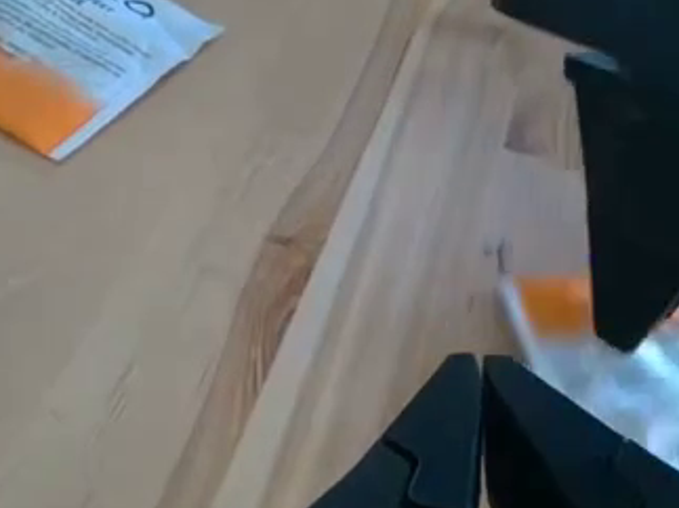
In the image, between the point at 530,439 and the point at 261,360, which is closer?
the point at 530,439

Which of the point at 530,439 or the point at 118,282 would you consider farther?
the point at 118,282

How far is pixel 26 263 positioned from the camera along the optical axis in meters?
0.181

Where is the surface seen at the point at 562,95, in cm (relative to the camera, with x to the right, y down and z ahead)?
(8.8, -6.2, 26.1)

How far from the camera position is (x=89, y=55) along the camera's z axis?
22.6 centimetres

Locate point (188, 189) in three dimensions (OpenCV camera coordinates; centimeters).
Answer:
(-4.2, -1.8, 20.4)

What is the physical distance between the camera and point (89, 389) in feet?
0.533

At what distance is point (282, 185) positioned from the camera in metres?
0.210

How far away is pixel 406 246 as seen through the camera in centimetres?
20.2

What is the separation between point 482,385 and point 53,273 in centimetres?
12.7

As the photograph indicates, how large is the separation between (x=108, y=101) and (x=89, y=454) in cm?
11.0

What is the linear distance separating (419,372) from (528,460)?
101mm

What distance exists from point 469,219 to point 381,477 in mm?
154

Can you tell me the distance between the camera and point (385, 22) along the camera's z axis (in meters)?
0.272

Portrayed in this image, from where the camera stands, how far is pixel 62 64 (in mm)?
221

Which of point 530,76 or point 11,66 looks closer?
point 11,66

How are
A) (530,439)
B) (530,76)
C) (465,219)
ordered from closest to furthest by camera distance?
(530,439) → (465,219) → (530,76)

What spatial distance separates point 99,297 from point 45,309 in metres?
0.012

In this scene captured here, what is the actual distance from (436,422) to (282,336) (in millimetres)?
102

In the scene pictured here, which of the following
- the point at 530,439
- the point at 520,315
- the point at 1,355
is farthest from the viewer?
the point at 520,315

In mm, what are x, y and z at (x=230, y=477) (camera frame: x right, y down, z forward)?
(-23, 49, 154)

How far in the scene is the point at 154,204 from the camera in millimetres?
199

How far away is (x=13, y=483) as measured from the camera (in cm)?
14.8
